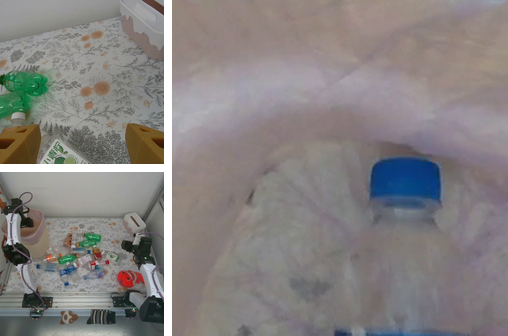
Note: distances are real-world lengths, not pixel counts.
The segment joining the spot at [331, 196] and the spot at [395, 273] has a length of 6 cm.
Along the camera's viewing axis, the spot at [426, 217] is 25 cm out.
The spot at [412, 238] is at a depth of 24 cm.
